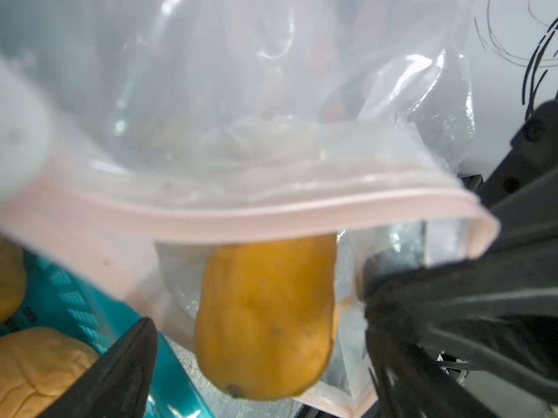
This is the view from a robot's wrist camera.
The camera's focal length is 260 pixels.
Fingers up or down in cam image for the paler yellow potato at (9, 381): Down.
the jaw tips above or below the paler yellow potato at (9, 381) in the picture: Above.
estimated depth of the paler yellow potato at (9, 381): 4.6 in.
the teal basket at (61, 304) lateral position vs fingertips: 4.8 in to the left.
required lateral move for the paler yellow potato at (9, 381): Left.
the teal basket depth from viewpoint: 6.4 in.
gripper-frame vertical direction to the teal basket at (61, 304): Down.
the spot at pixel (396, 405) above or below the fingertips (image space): Below.
